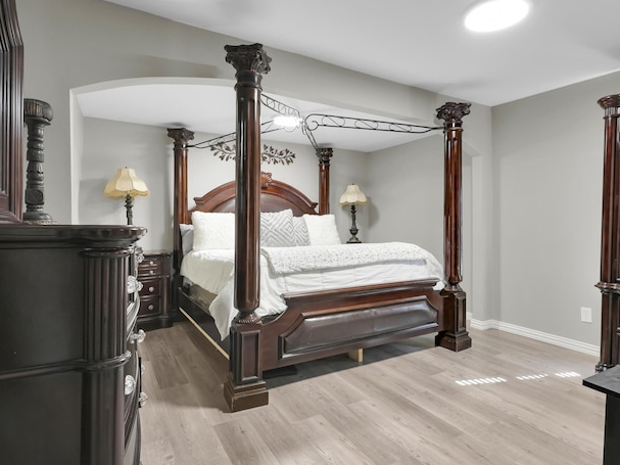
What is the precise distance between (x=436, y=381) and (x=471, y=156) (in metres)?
2.50

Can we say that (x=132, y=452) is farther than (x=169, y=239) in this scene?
No

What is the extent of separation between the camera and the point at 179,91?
10.3 ft

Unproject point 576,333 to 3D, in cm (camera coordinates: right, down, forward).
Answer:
(238, 90, 322)

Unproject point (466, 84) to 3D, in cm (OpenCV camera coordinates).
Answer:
(139, -131, 319)

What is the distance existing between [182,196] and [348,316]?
2498mm

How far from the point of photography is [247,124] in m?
2.24

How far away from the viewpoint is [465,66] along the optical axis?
9.26 ft

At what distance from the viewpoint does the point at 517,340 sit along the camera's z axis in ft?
11.4

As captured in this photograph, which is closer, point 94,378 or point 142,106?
point 94,378

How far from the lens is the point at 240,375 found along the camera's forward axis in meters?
2.26

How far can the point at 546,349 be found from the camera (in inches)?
128

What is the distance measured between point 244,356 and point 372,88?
2284 mm

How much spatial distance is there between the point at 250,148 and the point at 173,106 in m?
1.74

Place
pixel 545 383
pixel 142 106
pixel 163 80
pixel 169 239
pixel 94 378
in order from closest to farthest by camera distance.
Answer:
pixel 94 378, pixel 163 80, pixel 545 383, pixel 142 106, pixel 169 239

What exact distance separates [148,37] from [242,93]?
60 centimetres

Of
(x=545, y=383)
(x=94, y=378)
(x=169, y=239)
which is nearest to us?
(x=94, y=378)

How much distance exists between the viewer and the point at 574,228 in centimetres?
321

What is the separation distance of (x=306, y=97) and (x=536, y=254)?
8.74ft

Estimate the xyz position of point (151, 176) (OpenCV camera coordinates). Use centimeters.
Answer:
(-181, -65, 421)

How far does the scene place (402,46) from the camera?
8.16 feet

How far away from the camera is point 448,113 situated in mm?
3216

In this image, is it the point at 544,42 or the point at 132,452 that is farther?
the point at 544,42
